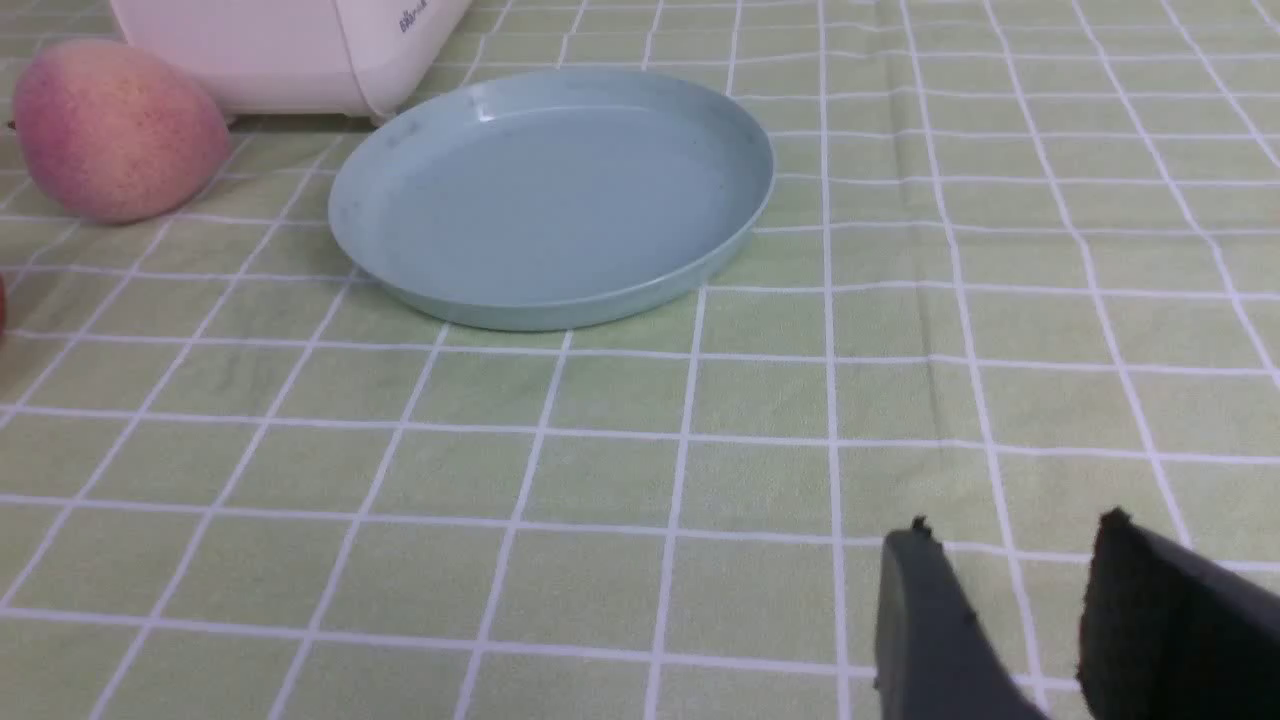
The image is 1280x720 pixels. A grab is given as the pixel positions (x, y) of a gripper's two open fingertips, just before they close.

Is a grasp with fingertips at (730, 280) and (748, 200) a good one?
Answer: No

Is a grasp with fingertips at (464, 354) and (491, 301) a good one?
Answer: Yes

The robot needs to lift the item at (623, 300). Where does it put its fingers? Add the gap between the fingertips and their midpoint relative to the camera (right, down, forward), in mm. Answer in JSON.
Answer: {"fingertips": [[307, 315], [446, 249]], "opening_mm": 61, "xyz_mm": [-110, -38, 359]}

